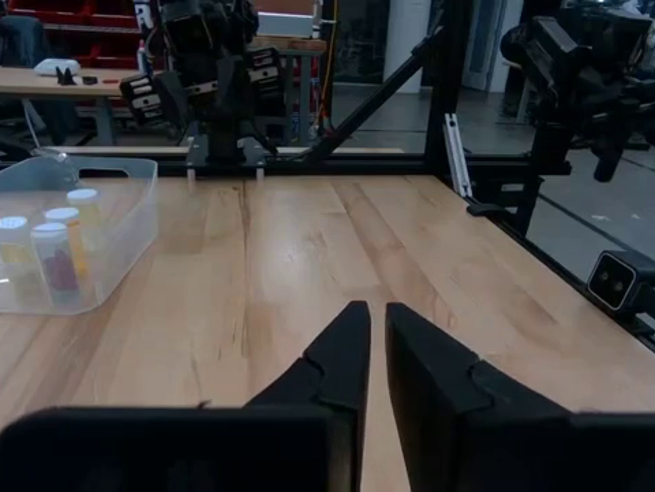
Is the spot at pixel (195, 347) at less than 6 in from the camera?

No

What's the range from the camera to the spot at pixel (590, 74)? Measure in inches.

23.2

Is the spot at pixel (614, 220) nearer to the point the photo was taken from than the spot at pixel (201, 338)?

No

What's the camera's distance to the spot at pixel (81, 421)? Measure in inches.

1.4

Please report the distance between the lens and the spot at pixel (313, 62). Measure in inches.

107.0

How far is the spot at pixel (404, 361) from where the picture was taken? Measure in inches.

3.4

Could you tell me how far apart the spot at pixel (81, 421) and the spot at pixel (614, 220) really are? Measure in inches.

122.1

